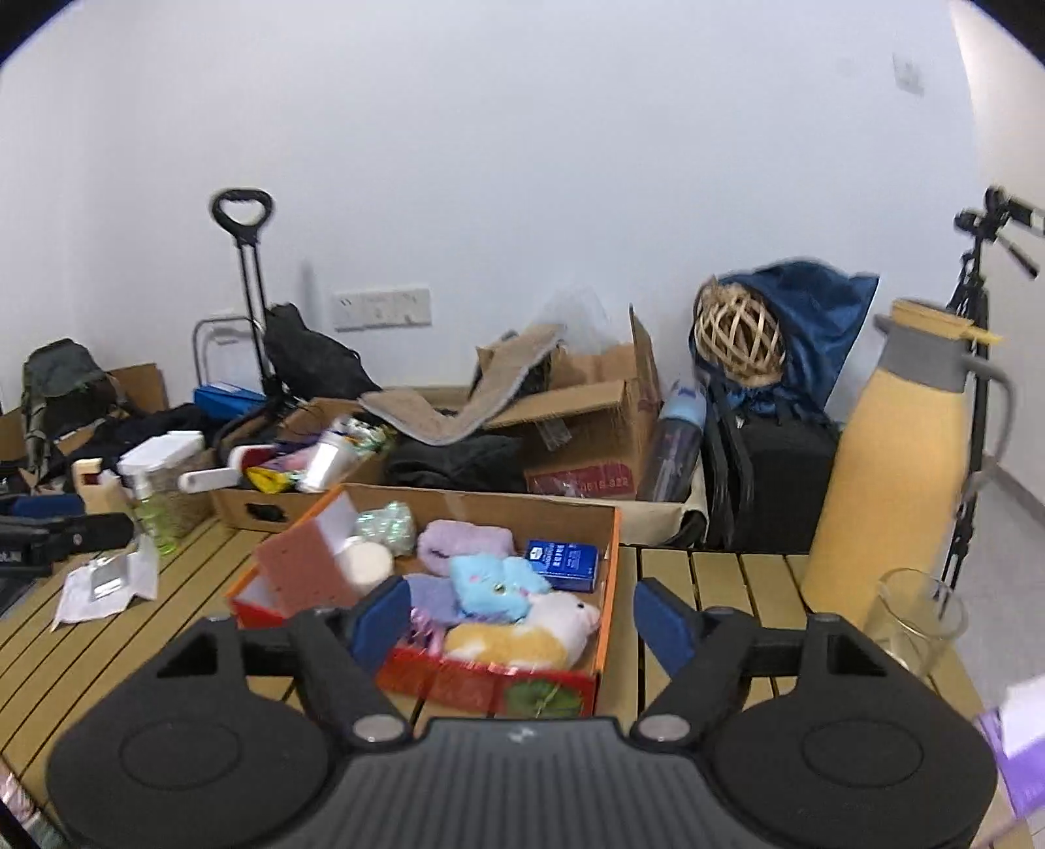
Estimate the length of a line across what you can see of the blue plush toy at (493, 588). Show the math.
Real span ≈ 8.7 cm
Opposite edges: (454, 588), (550, 588)
Span in the image = 550 - 454 = 96 px
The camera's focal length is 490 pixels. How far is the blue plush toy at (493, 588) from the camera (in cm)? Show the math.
Depth = focal length · real span / span in the image = 490 · 8.7 / 96 = 44.4 cm
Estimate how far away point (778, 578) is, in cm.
48.0
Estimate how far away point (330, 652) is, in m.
0.076
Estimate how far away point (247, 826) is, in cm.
3.4
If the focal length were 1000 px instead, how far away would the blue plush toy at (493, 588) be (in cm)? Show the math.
Depth = focal length · real span / span in the image = 1000 · 8.7 / 96 = 90.6 cm
